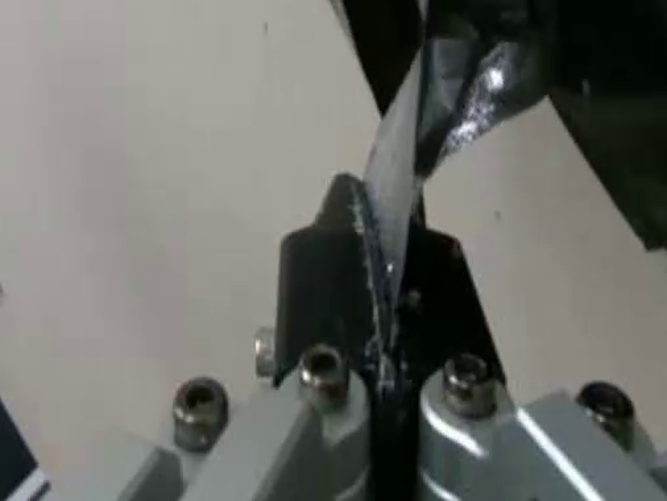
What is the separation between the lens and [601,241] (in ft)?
1.357

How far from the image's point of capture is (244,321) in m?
0.737

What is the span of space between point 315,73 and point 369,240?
14.85 inches

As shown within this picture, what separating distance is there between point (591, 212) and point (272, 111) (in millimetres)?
262

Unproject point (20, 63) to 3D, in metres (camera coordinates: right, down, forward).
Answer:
(-0.389, -0.173, 0.775)

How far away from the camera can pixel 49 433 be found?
4.648ft

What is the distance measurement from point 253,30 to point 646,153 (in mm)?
305

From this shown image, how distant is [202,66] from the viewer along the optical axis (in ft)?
1.870

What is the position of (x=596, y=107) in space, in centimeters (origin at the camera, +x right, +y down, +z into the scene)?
(13.3, -5.4, 32.4)

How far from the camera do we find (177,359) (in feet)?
2.900

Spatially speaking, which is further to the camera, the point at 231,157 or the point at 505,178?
the point at 231,157

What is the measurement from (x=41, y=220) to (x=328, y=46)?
0.652 metres

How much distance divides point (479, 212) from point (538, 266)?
0.049m

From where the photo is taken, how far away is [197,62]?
57.2 cm

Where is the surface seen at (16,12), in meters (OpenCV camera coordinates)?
(-0.371, -0.208, 0.725)

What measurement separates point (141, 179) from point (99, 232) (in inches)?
6.12

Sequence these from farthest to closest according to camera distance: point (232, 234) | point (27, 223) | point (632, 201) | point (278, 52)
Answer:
point (27, 223) → point (232, 234) → point (278, 52) → point (632, 201)

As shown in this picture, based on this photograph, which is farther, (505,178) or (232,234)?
(232,234)

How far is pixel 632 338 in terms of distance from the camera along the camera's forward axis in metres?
0.435

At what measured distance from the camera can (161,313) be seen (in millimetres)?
850

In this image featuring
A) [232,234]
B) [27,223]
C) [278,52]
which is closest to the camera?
[278,52]

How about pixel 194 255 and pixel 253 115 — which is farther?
pixel 194 255

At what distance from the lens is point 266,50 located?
51.1cm
